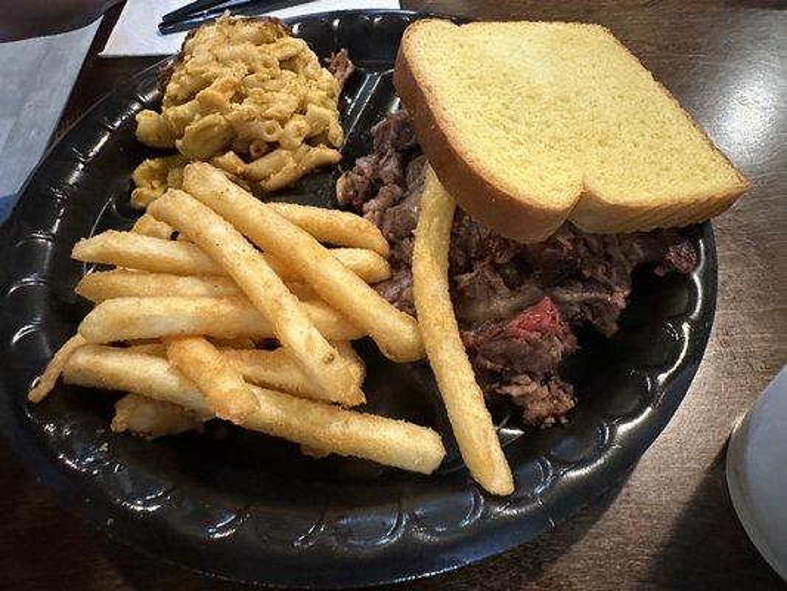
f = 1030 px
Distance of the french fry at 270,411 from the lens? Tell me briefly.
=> Maybe 27.7 cm.
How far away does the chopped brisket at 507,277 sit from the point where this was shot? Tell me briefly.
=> 31.8 cm, roughly.
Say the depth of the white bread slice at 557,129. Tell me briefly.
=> It's about 33.0 cm away.
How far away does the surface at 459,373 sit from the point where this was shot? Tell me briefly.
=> The surface at 459,373 sits about 28.3 cm away.
